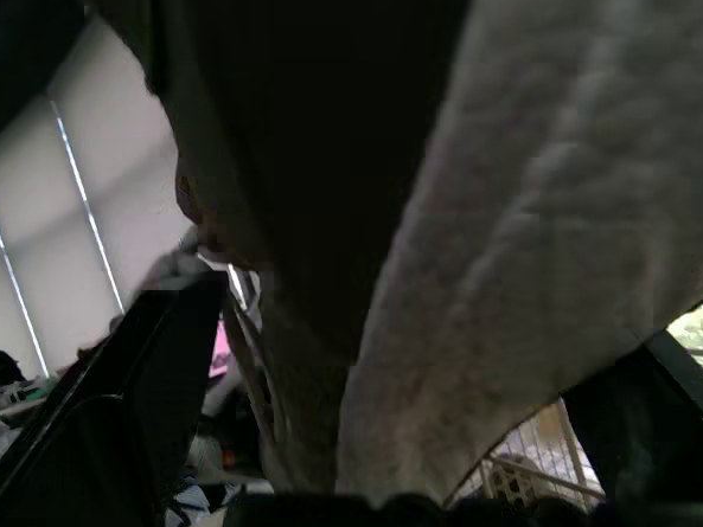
Say whether pixel x=503, y=172 is located less than 30 mm from the camera that shot this.
1. Yes
2. No
2
Need depth of pixel x=688, y=428 from the camera.
1. 91 mm
2. 40 mm
3. 60 mm
3
Please give distance of pixel x=454, y=98 from pixel x=368, y=417.
1. 24 mm
2. 109 mm
3. 51 mm
3
how far pixel x=416, y=309 from pixel x=503, y=172
Answer in mm.
23 mm
dist pixel x=535, y=217 to pixel x=622, y=265? Answer in mm.
14 mm
What's the distance from my viewpoint to pixel x=416, y=309?
1. 21 mm
2. 38 mm
3. 125 mm
4. 69 mm
4
